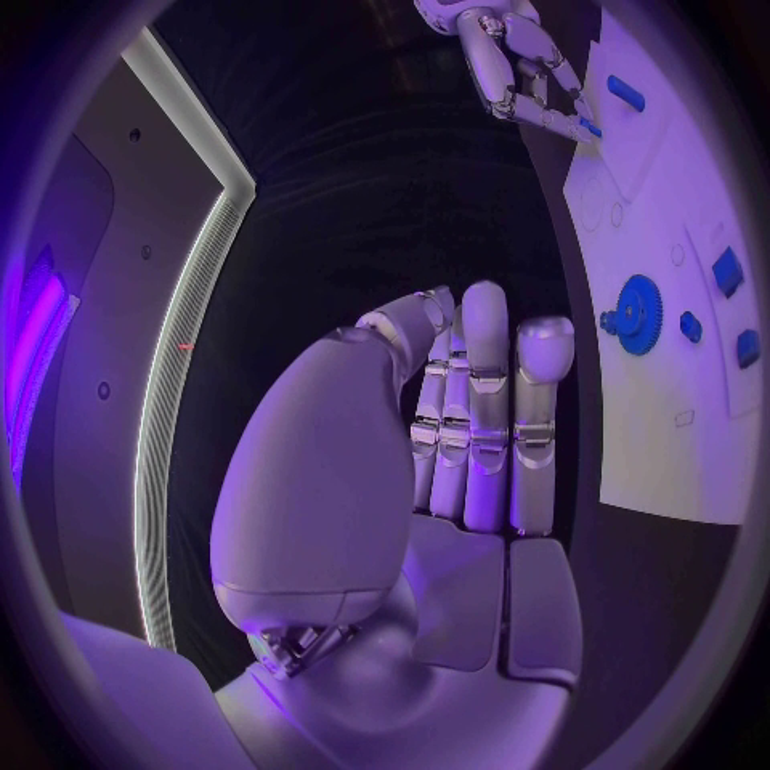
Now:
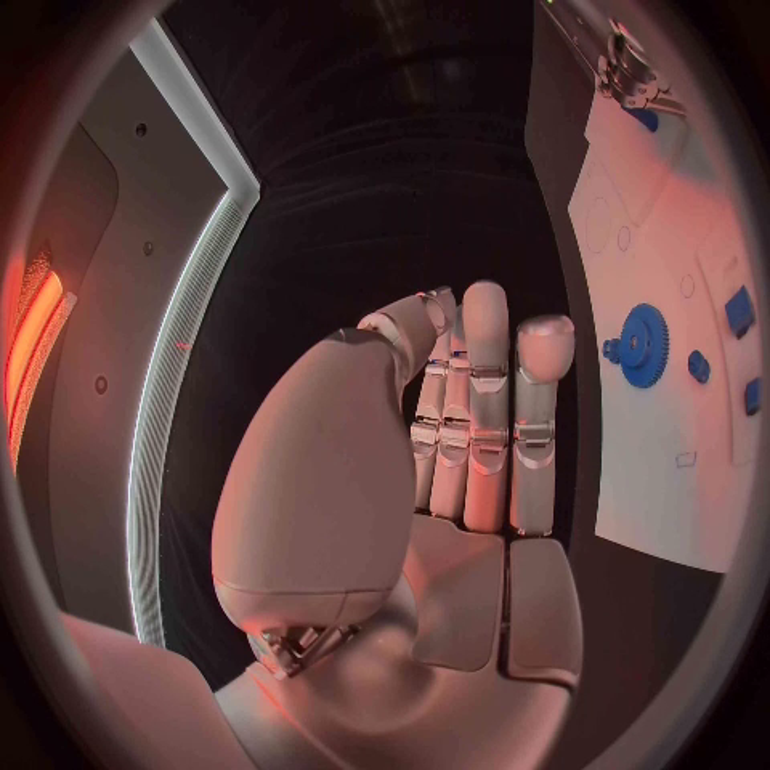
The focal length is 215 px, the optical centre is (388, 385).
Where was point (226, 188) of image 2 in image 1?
[222, 187]
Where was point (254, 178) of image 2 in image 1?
[249, 176]
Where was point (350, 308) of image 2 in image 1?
[350, 304]
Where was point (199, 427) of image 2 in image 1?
[204, 426]
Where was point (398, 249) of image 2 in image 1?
[396, 239]
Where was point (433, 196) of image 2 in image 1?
[430, 185]
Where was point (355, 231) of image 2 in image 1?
[353, 224]
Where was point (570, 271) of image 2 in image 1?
[566, 252]
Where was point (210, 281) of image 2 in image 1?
[209, 281]
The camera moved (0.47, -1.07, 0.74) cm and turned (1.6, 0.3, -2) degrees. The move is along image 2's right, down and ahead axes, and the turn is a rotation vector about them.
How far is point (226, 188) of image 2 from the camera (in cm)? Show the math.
Match in image 1: (222, 187)
Lens distortion: too large to triangulate
Estimated depth ~ 106.9 cm
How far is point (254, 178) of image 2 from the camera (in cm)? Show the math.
Match in image 1: (249, 176)
Lens distortion: too large to triangulate
Estimated depth ~ 123.7 cm
